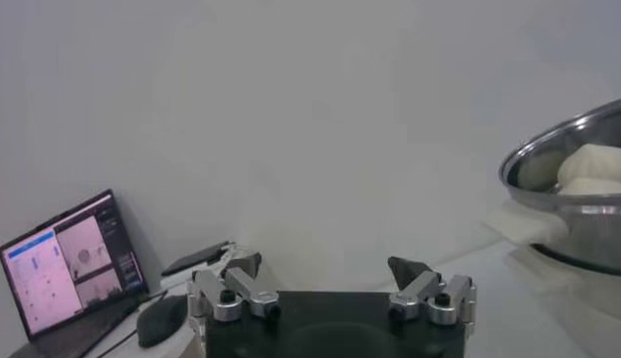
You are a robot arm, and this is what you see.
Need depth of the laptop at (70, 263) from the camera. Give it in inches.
30.1

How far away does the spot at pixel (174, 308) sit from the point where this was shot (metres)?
0.476

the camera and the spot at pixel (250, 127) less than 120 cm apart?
Yes.

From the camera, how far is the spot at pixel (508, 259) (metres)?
0.380

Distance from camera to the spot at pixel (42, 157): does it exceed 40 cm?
Yes.

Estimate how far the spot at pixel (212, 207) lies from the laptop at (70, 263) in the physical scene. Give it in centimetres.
37.7

